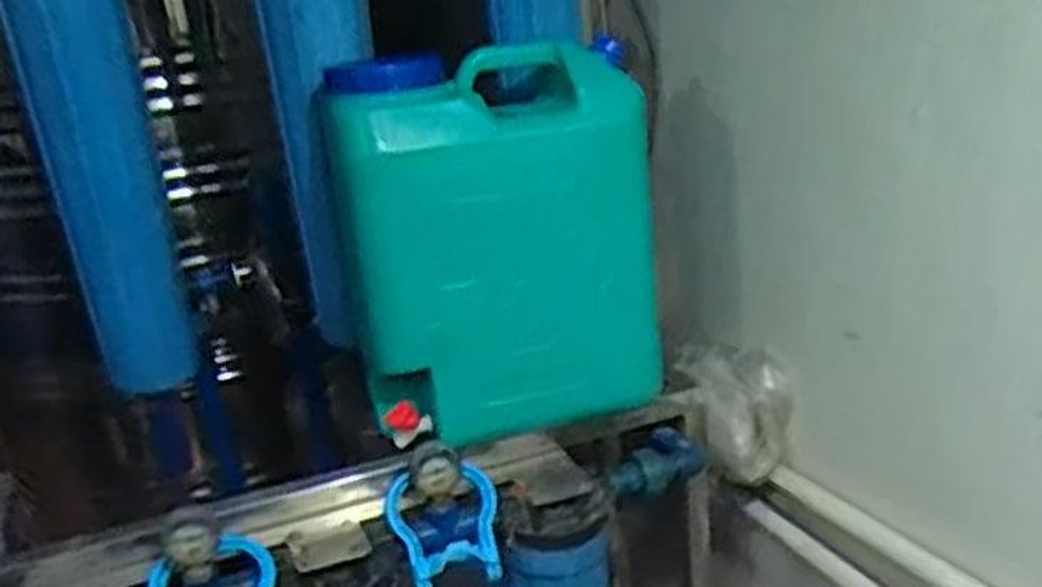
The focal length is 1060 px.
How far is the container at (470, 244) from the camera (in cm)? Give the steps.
Edge pixels: (484, 46), (484, 442)
Actual span ≈ 43.0 cm
Span in pixels = 442 − 46 = 396 px
Distance from the camera = focal length × actual span / span in pixels = 1060 × 43.0 / 396 = 115.1 cm
